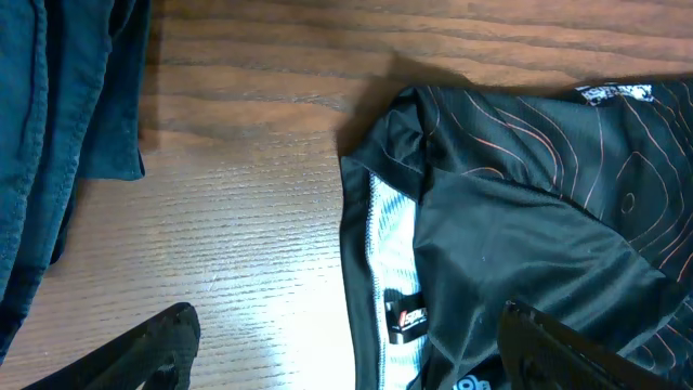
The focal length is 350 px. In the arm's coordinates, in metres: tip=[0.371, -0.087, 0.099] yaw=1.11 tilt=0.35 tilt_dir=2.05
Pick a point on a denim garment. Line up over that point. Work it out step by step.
Denim garment: at (54, 130)
Spot straight below the gripper: (307, 222)
Error right in the image ~ -0.093 m
Error up in the image ~ 0.051 m
Image right, in the arm's axes = (cos(yaw), sin(yaw)) = (cos(1.11), sin(1.11)) = (0.445, 0.896)
Image up, in the arm's axes = (-sin(yaw), cos(yaw)) = (-0.896, 0.445)
Move = error right * image right + error up * image up = -0.093 * (0.445, 0.896) + 0.051 * (-0.896, 0.445) = (-0.087, -0.061) m
Target = tip + move = (0.371, -0.087) + (-0.087, -0.061) = (0.284, -0.148) m
Length of the move = sqrt((-0.087)**2 + (-0.061)**2) = 0.106 m
Lined up before the move (within 0.02 m)? 0.106 >= 0.02, so no
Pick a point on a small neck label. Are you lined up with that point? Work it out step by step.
Small neck label: at (406, 319)
Spot straight below the gripper: (307, 222)
Error right in the image ~ 0.060 m
Error up in the image ~ -0.063 m
Image right, in the arm's axes = (cos(yaw), sin(yaw)) = (cos(1.11), sin(1.11)) = (0.445, 0.896)
Image up, in the arm's axes = (-sin(yaw), cos(yaw)) = (-0.896, 0.445)
Move = error right * image right + error up * image up = 0.060 * (0.445, 0.896) + (-0.063) * (-0.896, 0.445) = (0.083, 0.026) m
Target = tip + move = (0.371, -0.087) + (0.083, 0.026) = (0.454, -0.061) m
Length of the move = sqrt(0.083**2 + 0.026**2) = 0.087 m
Lined up (within 0.02 m)? 0.087 >= 0.02, so no
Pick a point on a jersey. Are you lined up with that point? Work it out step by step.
Jersey: at (520, 218)
Spot straight below the gripper: (307, 222)
Error right in the image ~ 0.127 m
Error up in the image ~ 0.000 m
Image right, in the arm's axes = (cos(yaw), sin(yaw)) = (cos(1.11), sin(1.11)) = (0.445, 0.896)
Image up, in the arm's axes = (-sin(yaw), cos(yaw)) = (-0.896, 0.445)
Move = error right * image right + error up * image up = 0.127 * (0.445, 0.896) + 0.000 * (-0.896, 0.445) = (0.057, 0.114) m
Target = tip + move = (0.371, -0.087) + (0.057, 0.114) = (0.428, 0.027) m
Length of the move = sqrt(0.057**2 + 0.114**2) = 0.127 m
Lined up (within 0.02 m)? 0.127 >= 0.02, so no
